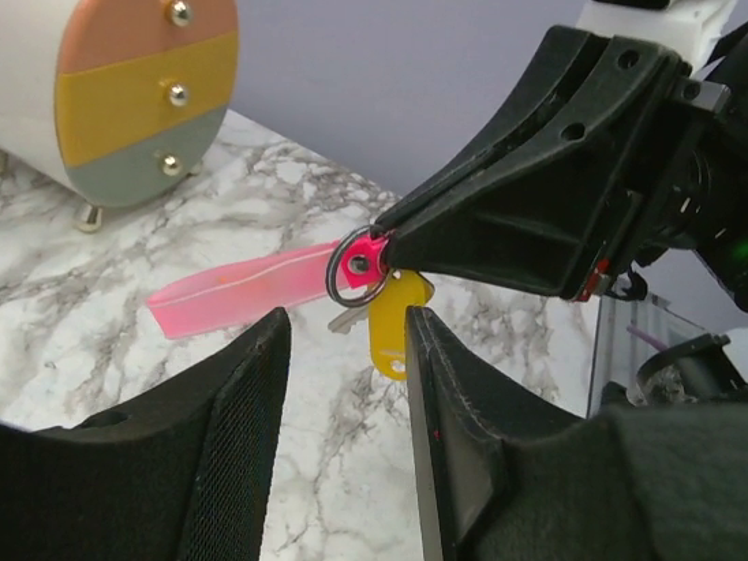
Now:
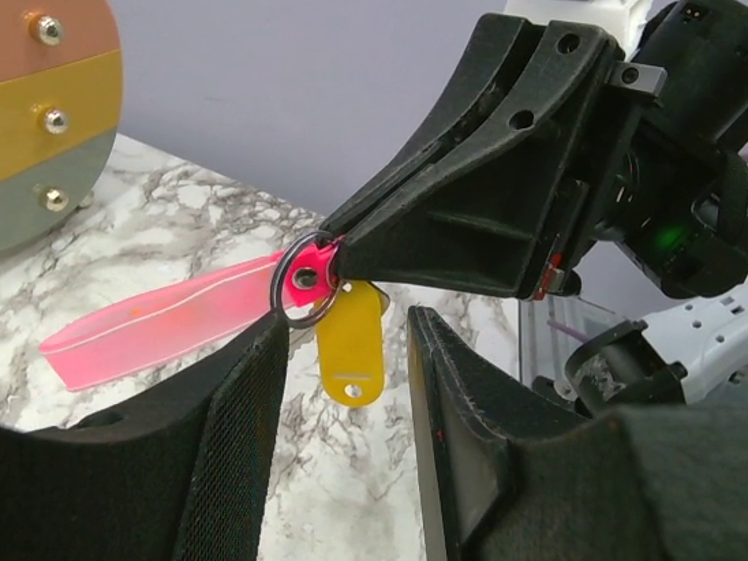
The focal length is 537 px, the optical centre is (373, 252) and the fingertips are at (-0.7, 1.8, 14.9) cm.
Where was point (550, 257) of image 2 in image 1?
[596, 262]
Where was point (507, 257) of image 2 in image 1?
[553, 259]
